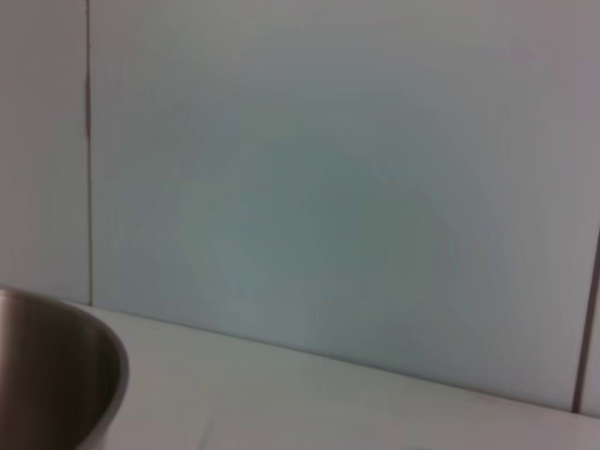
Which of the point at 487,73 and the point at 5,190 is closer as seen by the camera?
the point at 487,73

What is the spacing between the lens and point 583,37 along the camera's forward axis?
373mm

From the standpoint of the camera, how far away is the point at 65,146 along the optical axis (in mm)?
523

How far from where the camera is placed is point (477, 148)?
405 millimetres

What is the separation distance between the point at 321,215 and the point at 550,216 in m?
0.168

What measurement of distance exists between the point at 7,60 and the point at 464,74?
1.329 ft

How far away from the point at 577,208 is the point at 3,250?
1.685 feet

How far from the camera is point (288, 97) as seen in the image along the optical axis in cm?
44.3

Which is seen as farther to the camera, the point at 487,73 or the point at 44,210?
the point at 44,210

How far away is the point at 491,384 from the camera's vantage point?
0.433 meters

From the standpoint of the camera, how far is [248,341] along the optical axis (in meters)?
0.499

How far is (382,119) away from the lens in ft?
1.386

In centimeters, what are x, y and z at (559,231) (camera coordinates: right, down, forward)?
(17.7, 0.3, 40.0)

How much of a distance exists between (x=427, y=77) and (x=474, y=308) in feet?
0.572

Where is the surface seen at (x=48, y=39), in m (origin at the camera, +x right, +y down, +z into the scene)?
(-0.227, -0.164, 0.505)

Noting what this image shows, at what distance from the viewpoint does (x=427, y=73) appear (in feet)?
1.333

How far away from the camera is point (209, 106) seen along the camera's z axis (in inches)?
18.40

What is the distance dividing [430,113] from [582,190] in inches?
4.55

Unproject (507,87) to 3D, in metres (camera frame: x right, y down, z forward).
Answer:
(0.138, -0.095, 0.392)

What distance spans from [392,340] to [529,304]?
4.18 inches

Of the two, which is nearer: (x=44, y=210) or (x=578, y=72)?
(x=578, y=72)
